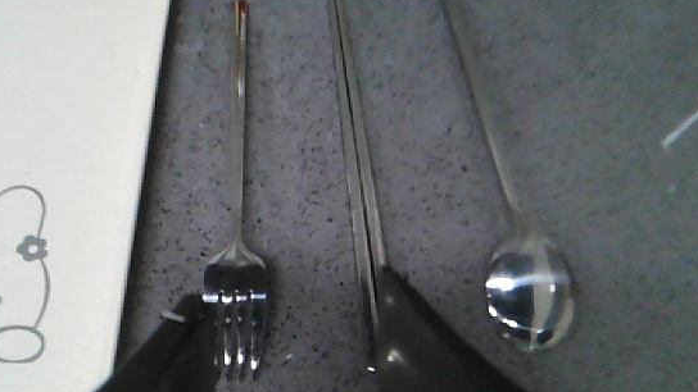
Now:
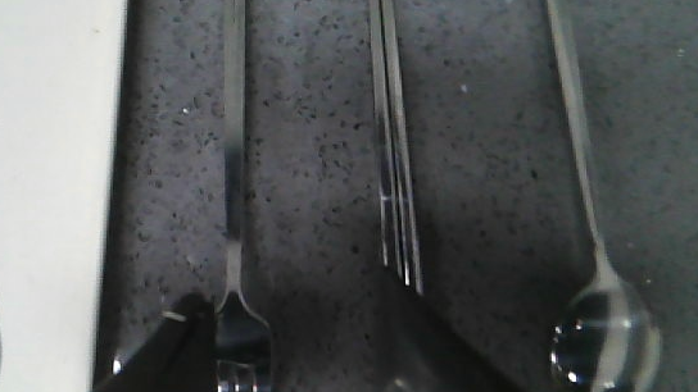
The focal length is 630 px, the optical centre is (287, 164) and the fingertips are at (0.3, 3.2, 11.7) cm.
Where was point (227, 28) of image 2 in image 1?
[232, 71]
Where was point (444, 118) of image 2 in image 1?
[394, 130]
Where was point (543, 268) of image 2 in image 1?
[477, 233]
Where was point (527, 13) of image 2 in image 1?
[450, 64]
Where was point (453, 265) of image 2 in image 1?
[407, 231]
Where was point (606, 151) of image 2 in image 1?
[517, 153]
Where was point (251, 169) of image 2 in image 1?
[249, 164]
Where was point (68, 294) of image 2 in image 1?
[106, 248]
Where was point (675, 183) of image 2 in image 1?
[573, 175]
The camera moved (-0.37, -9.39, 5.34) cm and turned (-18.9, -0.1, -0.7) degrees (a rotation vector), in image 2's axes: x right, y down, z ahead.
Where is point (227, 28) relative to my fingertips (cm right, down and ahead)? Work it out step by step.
In image 1: (232, 71)
Lens distortion: small
Without the rotation = (232, 71) rotated by (18.9, 0.1, 0.7) degrees = (230, -162)
Disparity in y = -162 - 28 = -190 px
Pixels from centre = -162 - 164 = -326 px
Depth = (focal length * move down - pixels from centre * move ahead) / disparity = (630 * (-9.39) - (-326) * 5.34) / (-190) = (-5915.7 - (-1740.84)) / (-190) = -4174.86 / (-190) = 22.0 cm
Right of the camera = (x - centre x) * depth / focal length = (227 - 287) * 22.0 / 630 = -2.1 cm
Down from the camera = (y - centre y) * depth / focal length = (28 - 164) * 22.0 / 630 = -4.7 cm
From the fingertips = (right, down, depth) - fingertips = (-2.1, -4.7, 22.0) - (0.3, 3.2, 11.7) = (-2.4, -7.9, 10.3) cm
Between the fingers? no
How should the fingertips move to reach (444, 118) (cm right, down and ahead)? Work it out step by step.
In image 1: (394, 130)
Lens distortion: small
Without the rotation = (394, 130) rotated by (18.9, 0.1, 0.7) degrees = (405, -89)
Disparity in y = -89 - 118 = -207 px
Pixels from centre = -89 - 164 = -253 px
Depth = (focal length * move down - pixels from centre * move ahead) / disparity = (630 * (-9.39) - (-253) * 5.34) / (-207) = (-5915.7 - (-1351.02)) / (-207) = -4564.68 / (-207) = 22.1 cm
Right of the camera = (x - centre x) * depth / focal length = (444 - 287) * 22.1 / 630 = 5.5 cm
Down from the camera = (y - centre y) * depth / focal length = (118 - 164) * 22.1 / 630 = -1.6 cm
From the fingertips = (right, down, depth) - fingertips = (5.5, -1.6, 22.1) - (0.3, 3.2, 11.7) = (5.2, -4.8, 10.4) cm
Between the fingers? no
